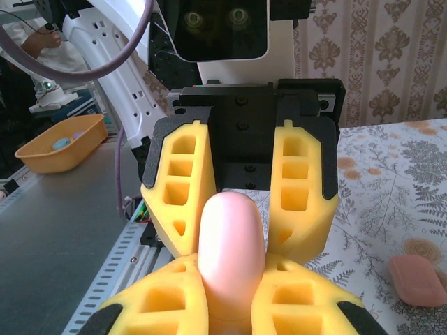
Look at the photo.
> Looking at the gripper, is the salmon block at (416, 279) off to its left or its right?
I'm going with right.
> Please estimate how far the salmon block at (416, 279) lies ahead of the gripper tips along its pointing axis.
The salmon block at (416, 279) is 146 millimeters ahead.
